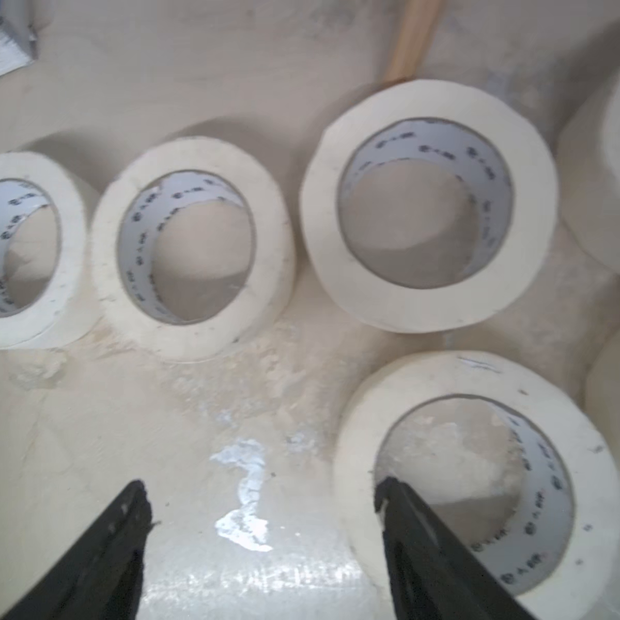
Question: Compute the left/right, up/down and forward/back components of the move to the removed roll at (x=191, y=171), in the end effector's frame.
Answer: 44 mm to the left; 64 mm up; 142 mm forward

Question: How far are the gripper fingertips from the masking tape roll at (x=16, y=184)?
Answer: 237 mm

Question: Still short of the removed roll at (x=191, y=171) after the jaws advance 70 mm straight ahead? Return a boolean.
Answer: true

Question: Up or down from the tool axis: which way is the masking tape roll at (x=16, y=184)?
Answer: up

